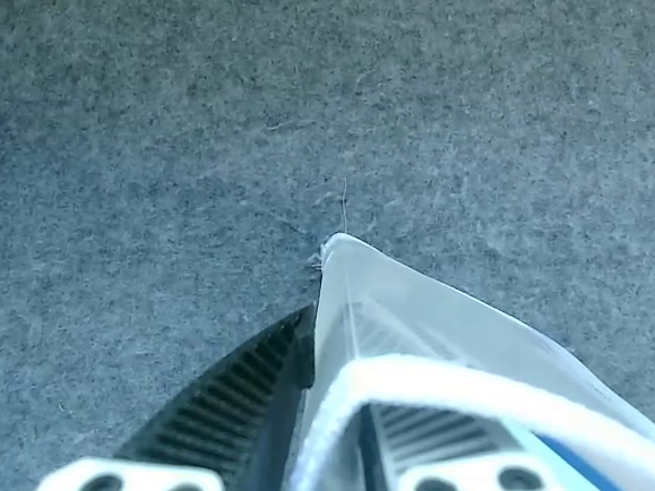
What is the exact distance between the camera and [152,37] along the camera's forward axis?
271 millimetres

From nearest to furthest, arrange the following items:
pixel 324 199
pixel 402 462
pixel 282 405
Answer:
pixel 402 462
pixel 282 405
pixel 324 199

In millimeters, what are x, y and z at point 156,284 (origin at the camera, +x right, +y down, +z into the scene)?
(-90, 21, 272)

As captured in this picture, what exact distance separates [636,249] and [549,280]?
4.9 cm

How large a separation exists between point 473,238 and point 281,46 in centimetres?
14.4

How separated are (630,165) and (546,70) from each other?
2.65 inches

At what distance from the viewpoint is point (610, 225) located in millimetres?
271

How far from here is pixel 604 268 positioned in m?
0.271

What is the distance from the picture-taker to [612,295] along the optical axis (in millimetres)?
272

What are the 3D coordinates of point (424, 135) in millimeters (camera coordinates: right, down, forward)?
(52, -59, 271)

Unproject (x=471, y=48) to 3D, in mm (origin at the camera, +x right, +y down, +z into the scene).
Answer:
(76, -105, 271)

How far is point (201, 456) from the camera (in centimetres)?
8.1

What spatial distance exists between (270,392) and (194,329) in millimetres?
183

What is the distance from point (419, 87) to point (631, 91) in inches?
4.46

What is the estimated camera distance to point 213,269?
0.892ft

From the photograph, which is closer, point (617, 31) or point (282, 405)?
point (282, 405)

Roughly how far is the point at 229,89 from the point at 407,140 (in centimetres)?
9.8

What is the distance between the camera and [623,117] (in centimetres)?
27.1

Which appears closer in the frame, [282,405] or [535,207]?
[282,405]

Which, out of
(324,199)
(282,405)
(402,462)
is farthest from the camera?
(324,199)

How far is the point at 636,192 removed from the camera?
271 millimetres

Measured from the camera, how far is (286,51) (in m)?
0.271
